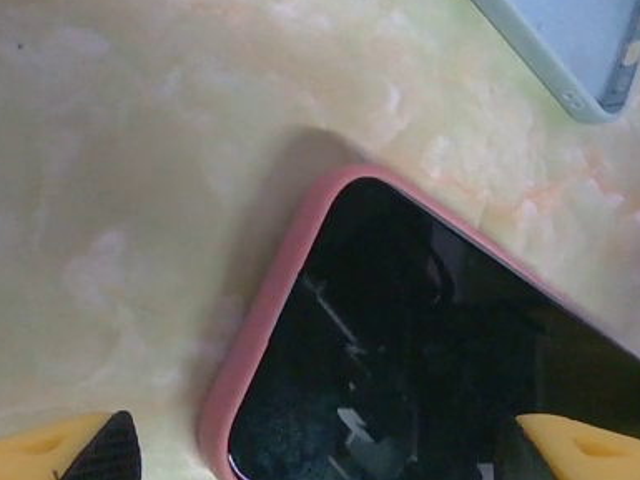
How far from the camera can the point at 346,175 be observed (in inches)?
5.52

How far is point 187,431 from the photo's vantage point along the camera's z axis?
133 mm

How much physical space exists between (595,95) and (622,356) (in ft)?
0.276

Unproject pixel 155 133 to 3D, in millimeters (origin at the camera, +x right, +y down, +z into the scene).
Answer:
(-33, -21, 129)

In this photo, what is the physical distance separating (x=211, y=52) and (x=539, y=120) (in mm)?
111

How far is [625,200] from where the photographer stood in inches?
8.97

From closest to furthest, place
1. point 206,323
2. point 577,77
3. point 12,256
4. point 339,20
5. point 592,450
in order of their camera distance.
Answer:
point 592,450 < point 12,256 < point 206,323 < point 339,20 < point 577,77

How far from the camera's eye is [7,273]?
113mm

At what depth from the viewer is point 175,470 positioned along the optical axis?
131 mm

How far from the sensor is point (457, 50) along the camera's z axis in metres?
0.179

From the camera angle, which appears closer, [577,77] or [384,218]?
[384,218]

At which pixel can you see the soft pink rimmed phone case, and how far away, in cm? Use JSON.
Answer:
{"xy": [260, 313], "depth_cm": 13.2}

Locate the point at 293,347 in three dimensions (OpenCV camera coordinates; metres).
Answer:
(-0.005, 0.022, 0.133)

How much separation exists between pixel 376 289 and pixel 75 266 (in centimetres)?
6.3

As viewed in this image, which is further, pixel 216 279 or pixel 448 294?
pixel 448 294

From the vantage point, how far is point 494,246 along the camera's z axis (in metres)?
0.178

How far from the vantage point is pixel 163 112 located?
130mm

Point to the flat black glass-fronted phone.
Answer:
(429,386)

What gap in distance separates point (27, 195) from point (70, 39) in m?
0.030
